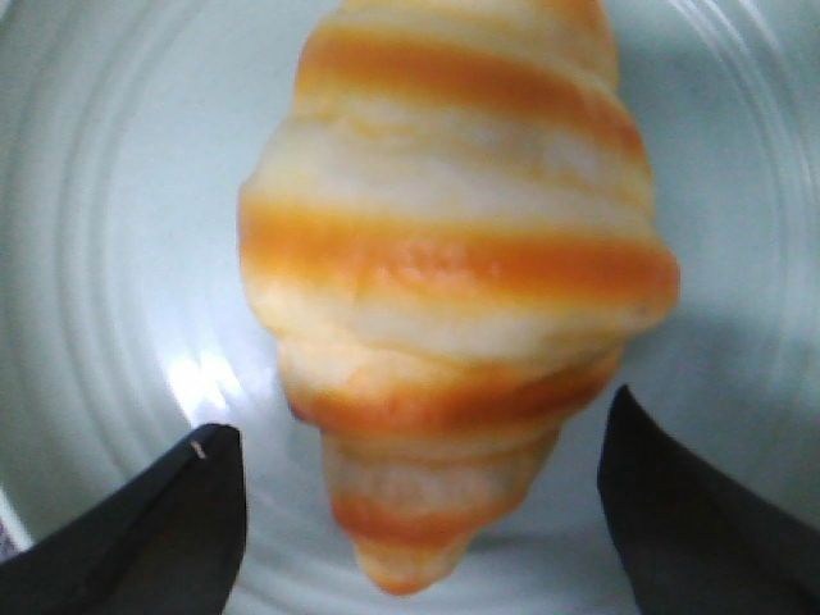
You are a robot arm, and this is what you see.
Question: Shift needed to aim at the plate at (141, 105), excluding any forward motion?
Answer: 6.4 centimetres left, 6.0 centimetres up.

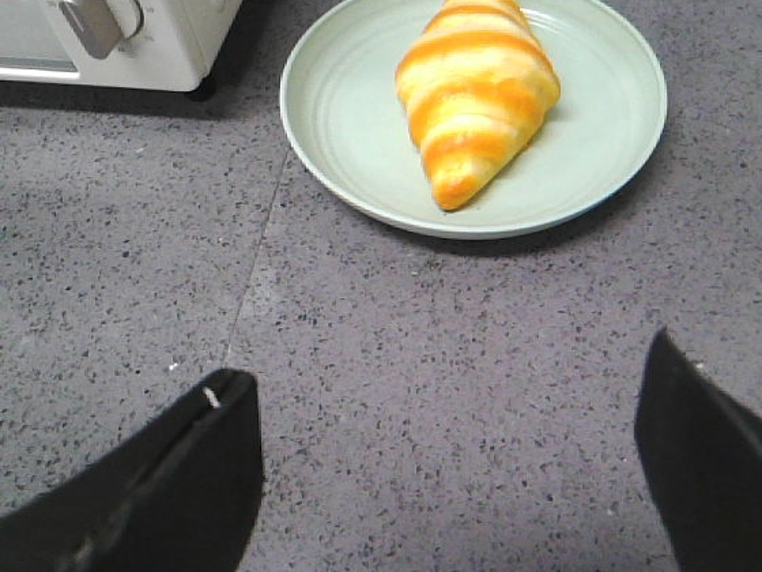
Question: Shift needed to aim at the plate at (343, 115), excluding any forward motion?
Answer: 5.3 centimetres left, 0.1 centimetres up.

